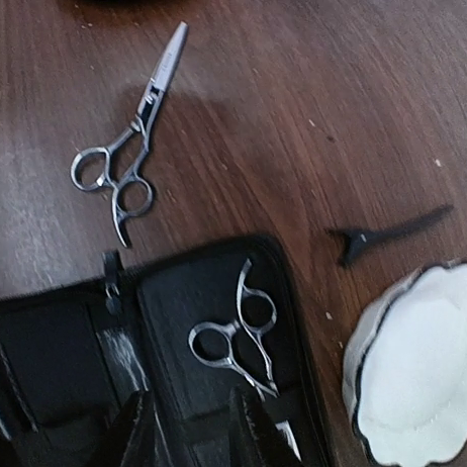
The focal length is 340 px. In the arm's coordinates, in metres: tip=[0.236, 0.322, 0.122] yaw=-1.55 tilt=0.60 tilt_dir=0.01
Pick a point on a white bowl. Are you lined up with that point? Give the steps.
White bowl: pixel (425, 365)
Where the gripper would land, going straight down: (190, 349)
Error right in the picture ≈ 0.136 m
Error up in the picture ≈ -0.019 m
Picture right, in the arm's axes = (cos(yaw), sin(yaw)) = (cos(-1.55), sin(-1.55)) = (0.021, -1.000)
Picture up, in the arm's axes = (-sin(yaw), cos(yaw)) = (1.000, 0.021)
Move = error right × picture right + error up × picture up = 0.136 × (0.021, -1.000) + (-0.019) × (1.000, 0.021) = (-0.016, -0.136) m
New position = tip + move = (0.236, 0.322) + (-0.016, -0.136) = (0.220, 0.186) m
Distance to move = √((-0.016)² + (-0.136)²) = 0.137 m
Lined up (within 0.02 m)? 0.137 ≥ 0.02, so no
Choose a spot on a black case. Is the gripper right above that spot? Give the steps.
Black case: pixel (44, 366)
Where the gripper would land, going straight down: (190, 349)
Error right in the picture ≈ -0.083 m
Error up in the picture ≈ -0.009 m
Picture right, in the arm's axes = (cos(yaw), sin(yaw)) = (cos(-1.55), sin(-1.55)) = (0.021, -1.000)
Picture up, in the arm's axes = (-sin(yaw), cos(yaw)) = (1.000, 0.021)
Move = error right × picture right + error up × picture up = -0.083 × (0.021, -1.000) + (-0.009) × (1.000, 0.021) = (-0.011, 0.083) m
New position = tip + move = (0.236, 0.322) + (-0.011, 0.083) = (0.225, 0.405) m
Distance to move = √((-0.011)² + 0.083²) = 0.084 m
Lined up (within 0.02 m)? 0.084 ≥ 0.02, so no
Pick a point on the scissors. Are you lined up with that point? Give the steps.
Scissors: pixel (142, 125)
Where the gripper would land, going straight down: (190, 349)
Error right in the picture ≈ -0.028 m
Error up in the picture ≈ 0.141 m
Picture right, in the arm's axes = (cos(yaw), sin(yaw)) = (cos(-1.55), sin(-1.55)) = (0.021, -1.000)
Picture up, in the arm's axes = (-sin(yaw), cos(yaw)) = (1.000, 0.021)
Move = error right × picture right + error up × picture up = -0.028 × (0.021, -1.000) + 0.141 × (1.000, 0.021) = (0.140, 0.031) m
New position = tip + move = (0.236, 0.322) + (0.140, 0.031) = (0.376, 0.353) m
Distance to move = √(0.140² + 0.031²) = 0.143 m
Lined up (within 0.02 m)? 0.143 ≥ 0.02, so no
